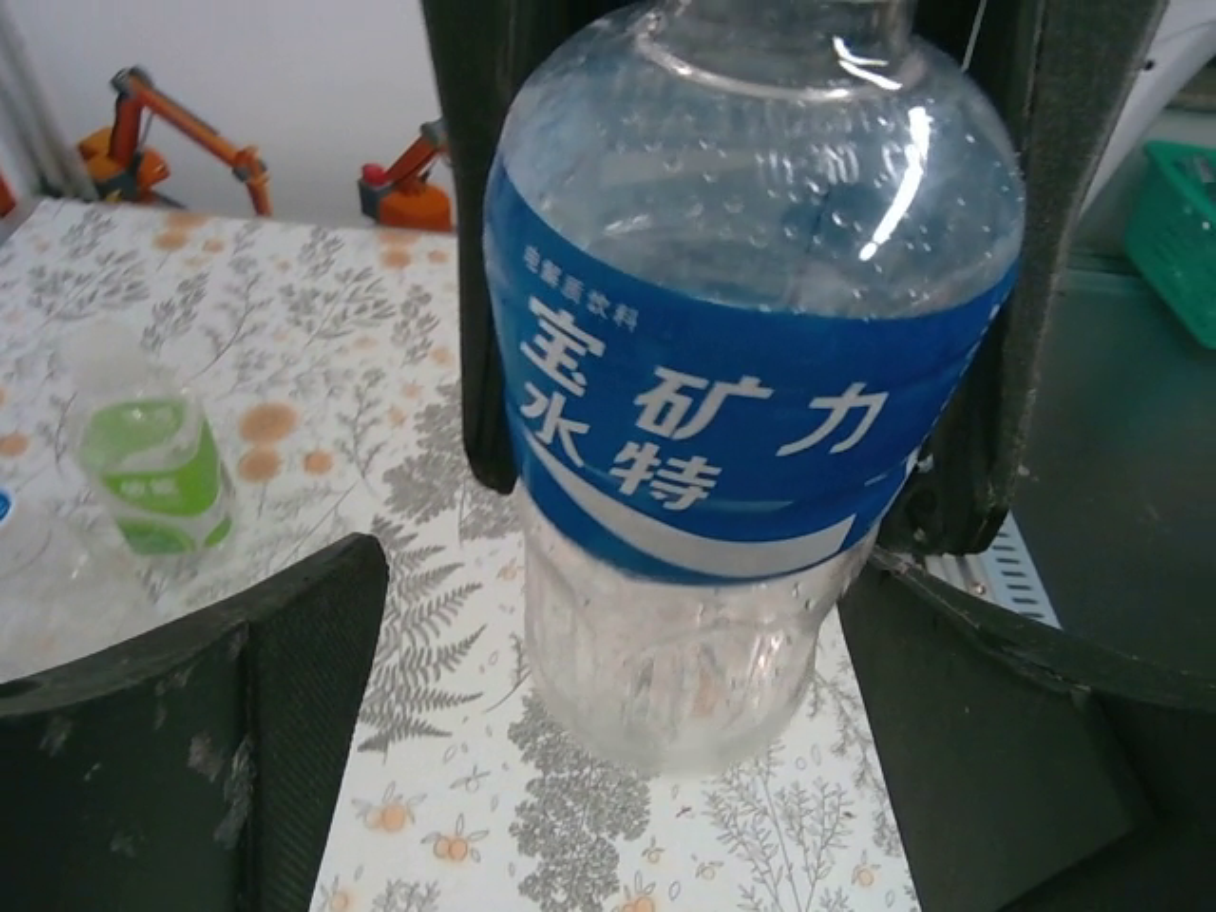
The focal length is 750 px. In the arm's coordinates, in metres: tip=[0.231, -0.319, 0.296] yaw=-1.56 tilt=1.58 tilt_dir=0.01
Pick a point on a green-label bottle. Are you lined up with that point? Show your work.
Green-label bottle: pixel (152, 466)
Where the gripper would land if it went straight down: (564, 874)
Gap right in the image ≈ -0.224 m
Gap up in the image ≈ 0.161 m
Image right, in the arm's axes = (cos(yaw), sin(yaw)) = (cos(-1.56), sin(-1.56)) = (0.011, -1.000)
Image up, in the arm's axes = (-sin(yaw), cos(yaw)) = (1.000, 0.011)
Move = gap right × image right + gap up × image up = -0.224 × (0.011, -1.000) + 0.161 × (1.000, 0.011) = (0.159, 0.226) m
Target = tip + move = (0.231, -0.319) + (0.159, 0.226) = (0.390, -0.093) m
Distance to move = √(0.159² + 0.226²) = 0.276 m
Lined up (within 0.02 m)? 0.276 ≥ 0.02, so no
